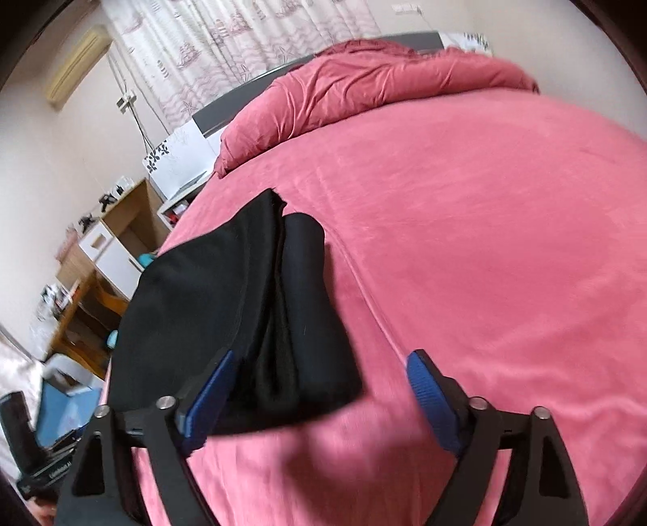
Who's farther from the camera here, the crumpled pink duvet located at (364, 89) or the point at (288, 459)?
The crumpled pink duvet located at (364, 89)
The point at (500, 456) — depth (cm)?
9.4 cm
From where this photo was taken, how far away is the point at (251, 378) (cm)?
12.3 cm
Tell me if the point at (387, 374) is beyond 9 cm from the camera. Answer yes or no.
Yes
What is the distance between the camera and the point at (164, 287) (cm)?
23.3 cm
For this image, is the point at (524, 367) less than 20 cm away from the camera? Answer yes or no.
Yes
